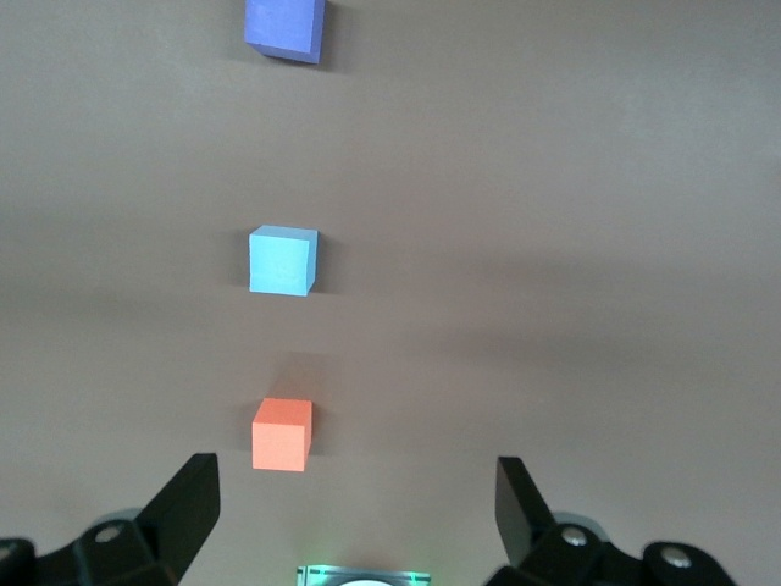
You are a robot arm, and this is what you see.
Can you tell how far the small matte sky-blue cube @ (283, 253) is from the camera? 48.3 cm
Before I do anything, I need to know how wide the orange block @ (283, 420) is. 6.9 cm
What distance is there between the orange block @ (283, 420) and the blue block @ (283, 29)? 41.4 cm
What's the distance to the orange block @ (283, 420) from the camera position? 56.1 cm
